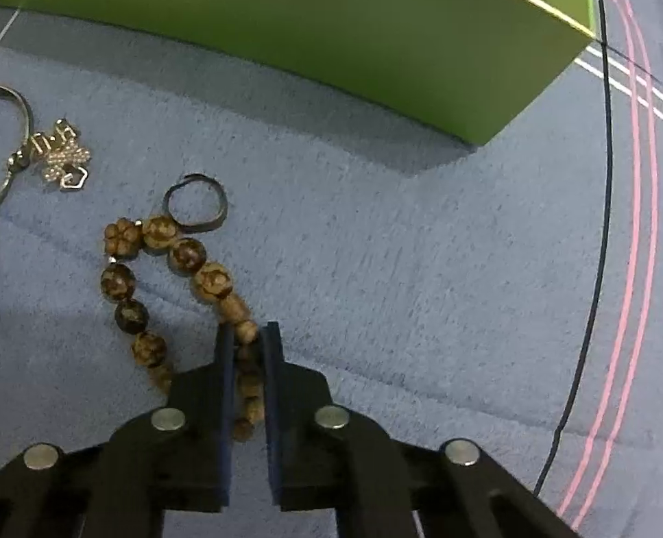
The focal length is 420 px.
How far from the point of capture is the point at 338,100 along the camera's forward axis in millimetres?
143

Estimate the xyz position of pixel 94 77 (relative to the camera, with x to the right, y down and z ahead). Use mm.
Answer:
(-90, -75, 133)

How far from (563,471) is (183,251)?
16.9 cm

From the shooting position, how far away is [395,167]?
0.143m

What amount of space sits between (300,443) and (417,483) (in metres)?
0.025

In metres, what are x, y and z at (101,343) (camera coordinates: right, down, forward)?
(-0.075, 0.026, 0.123)

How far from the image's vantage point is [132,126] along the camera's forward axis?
0.133 metres

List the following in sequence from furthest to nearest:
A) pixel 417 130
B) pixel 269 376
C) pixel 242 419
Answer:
1. pixel 417 130
2. pixel 242 419
3. pixel 269 376

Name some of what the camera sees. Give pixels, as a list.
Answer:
- brown wooden bead bracelet [188,255]

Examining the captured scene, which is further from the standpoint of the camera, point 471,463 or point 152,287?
point 152,287

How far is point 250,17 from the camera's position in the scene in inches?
4.50

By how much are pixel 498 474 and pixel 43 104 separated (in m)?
0.188

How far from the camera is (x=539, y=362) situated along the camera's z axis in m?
0.142

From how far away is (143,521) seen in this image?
2.03 inches

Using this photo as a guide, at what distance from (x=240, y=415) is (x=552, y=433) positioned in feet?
0.388

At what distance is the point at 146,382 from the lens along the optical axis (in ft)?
0.407

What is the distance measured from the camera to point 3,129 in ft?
0.412
